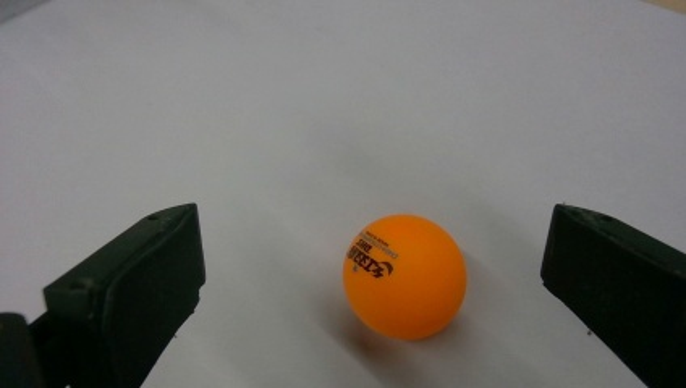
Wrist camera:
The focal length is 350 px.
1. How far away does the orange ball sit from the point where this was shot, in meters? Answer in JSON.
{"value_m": 0.098}
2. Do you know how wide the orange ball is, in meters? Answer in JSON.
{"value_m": 0.037}
